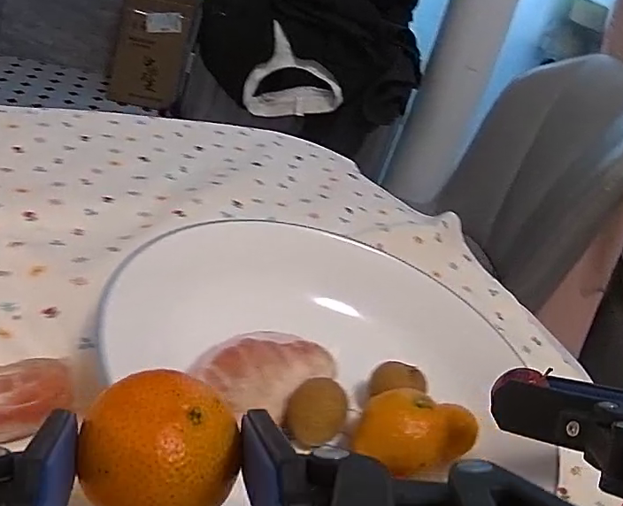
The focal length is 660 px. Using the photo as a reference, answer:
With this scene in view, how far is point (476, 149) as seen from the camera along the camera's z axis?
129.0 centimetres

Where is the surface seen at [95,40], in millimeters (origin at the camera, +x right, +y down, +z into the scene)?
(-862, -889, 2516)

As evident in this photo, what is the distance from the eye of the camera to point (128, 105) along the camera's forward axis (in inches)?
93.87

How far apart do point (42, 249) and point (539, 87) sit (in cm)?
109.7

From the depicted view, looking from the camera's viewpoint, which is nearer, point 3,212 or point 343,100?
point 3,212

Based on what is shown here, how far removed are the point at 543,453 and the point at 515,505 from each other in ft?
0.66

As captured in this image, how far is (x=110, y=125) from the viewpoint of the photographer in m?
0.48

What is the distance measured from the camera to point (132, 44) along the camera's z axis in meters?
2.31

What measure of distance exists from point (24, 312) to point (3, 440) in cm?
7.8

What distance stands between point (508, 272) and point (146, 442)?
1.06 meters

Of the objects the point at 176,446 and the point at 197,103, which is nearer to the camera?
the point at 176,446

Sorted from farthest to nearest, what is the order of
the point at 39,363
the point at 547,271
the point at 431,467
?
the point at 547,271, the point at 431,467, the point at 39,363

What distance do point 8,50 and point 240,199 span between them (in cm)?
252.7

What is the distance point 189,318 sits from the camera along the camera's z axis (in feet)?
0.95

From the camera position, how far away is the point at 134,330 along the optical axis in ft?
0.83

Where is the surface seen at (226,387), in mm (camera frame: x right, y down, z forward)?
(-32, 52, 250)

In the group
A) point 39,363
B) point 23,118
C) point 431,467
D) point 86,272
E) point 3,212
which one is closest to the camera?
point 39,363

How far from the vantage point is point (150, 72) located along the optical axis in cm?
236.2

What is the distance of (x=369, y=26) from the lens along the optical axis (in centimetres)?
117.1

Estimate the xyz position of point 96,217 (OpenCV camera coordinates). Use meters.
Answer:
(-0.123, -0.021, 0.363)

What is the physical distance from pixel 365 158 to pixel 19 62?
5.768 feet

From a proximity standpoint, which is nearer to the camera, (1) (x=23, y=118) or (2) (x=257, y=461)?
(2) (x=257, y=461)

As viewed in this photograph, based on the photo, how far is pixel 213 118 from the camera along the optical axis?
1244 mm
